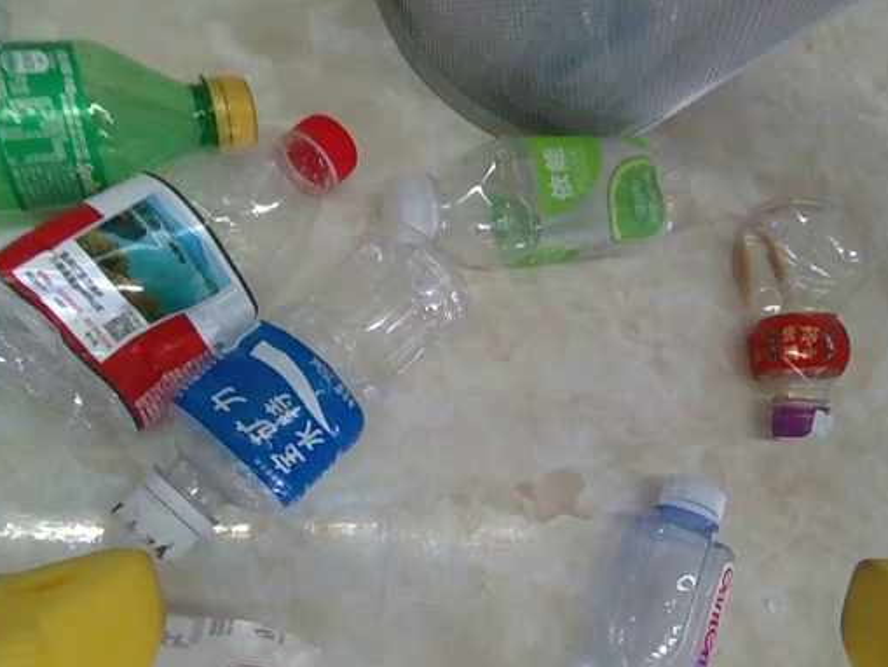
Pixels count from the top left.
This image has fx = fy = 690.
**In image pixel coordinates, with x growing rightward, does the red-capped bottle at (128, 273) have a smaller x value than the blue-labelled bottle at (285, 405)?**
yes

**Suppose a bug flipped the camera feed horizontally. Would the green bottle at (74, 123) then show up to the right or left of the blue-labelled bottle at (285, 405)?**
right

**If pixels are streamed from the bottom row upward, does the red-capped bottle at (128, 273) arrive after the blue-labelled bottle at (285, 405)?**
yes

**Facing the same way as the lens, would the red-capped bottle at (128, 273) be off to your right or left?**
left

